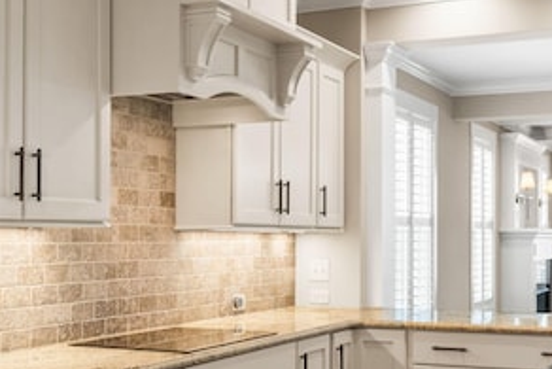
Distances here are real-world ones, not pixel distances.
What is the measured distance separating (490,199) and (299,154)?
4.78 meters

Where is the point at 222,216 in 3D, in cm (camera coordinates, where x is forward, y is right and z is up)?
(398, -23, -14)

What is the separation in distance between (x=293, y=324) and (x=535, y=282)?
19.8ft

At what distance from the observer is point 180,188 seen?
4.04 metres

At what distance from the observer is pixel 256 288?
4.75m

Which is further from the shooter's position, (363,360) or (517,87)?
(517,87)

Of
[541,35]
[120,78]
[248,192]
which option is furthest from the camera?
[541,35]

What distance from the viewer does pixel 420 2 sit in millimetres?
5131

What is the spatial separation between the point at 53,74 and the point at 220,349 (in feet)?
3.63

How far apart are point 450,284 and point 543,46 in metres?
2.26

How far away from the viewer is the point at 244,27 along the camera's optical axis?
3668mm

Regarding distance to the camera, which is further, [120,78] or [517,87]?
[517,87]

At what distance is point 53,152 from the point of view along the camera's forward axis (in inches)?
117

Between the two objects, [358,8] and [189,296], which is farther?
[358,8]

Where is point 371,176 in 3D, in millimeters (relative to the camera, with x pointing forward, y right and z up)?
(5179, 544, 42)

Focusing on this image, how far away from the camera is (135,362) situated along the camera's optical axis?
289 centimetres

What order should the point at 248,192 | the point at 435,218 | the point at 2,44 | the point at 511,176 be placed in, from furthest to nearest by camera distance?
the point at 511,176, the point at 435,218, the point at 248,192, the point at 2,44

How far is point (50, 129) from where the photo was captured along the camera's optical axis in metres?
2.97

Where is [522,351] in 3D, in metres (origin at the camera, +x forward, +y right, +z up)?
(4.13, 1.14, -0.77)

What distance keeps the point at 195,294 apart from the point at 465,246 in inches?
172

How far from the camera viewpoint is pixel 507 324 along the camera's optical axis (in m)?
4.21

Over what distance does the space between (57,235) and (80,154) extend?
0.42 metres

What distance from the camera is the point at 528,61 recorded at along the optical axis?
23.1ft
